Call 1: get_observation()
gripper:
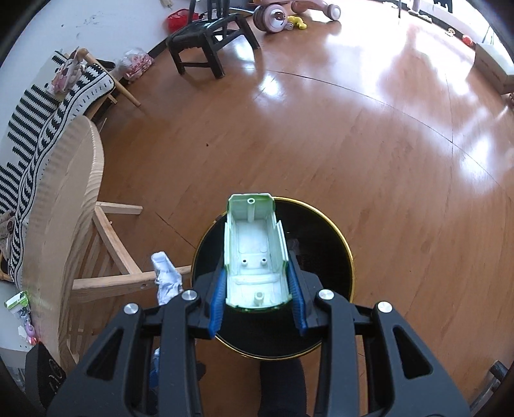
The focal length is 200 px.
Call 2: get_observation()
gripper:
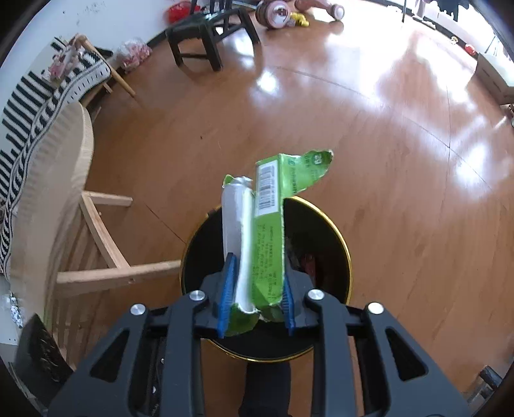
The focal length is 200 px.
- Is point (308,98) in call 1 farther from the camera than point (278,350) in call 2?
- Yes
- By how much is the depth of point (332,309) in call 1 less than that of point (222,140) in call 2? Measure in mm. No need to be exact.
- 580 millimetres
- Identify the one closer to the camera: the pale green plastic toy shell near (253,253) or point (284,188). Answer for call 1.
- The pale green plastic toy shell near (253,253)
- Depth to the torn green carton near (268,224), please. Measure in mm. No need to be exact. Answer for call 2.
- 112 millimetres
